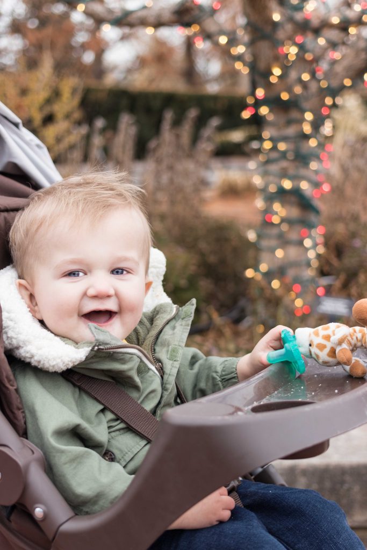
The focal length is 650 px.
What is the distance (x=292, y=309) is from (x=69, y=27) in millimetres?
11596

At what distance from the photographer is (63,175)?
5.27 m

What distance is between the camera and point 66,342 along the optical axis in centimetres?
154

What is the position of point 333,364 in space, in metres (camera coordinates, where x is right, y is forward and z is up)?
(0.34, 1.50, -0.21)

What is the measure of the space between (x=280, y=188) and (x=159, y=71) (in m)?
20.9

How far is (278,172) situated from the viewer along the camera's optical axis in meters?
4.07

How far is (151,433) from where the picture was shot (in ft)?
4.93

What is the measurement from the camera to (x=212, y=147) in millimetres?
5867

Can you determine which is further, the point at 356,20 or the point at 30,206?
the point at 356,20

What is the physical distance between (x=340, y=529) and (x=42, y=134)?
6.12 m

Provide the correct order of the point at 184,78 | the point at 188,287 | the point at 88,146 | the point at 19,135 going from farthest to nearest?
the point at 184,78, the point at 88,146, the point at 188,287, the point at 19,135

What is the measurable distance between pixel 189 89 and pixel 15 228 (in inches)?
677

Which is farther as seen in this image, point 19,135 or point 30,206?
point 19,135

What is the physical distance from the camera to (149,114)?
15.5m

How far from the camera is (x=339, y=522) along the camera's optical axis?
154cm

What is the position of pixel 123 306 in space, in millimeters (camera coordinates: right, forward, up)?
(-146, 1603, -79)

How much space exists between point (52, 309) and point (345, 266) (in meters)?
3.32

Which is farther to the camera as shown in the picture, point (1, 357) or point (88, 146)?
point (88, 146)

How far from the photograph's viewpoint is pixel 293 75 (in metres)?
3.97

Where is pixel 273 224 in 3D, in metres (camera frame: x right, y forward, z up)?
(0.57, 4.10, 0.32)

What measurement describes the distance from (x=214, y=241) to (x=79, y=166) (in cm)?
137

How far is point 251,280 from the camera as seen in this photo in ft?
13.7

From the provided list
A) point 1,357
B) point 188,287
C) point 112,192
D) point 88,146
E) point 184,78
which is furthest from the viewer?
point 184,78
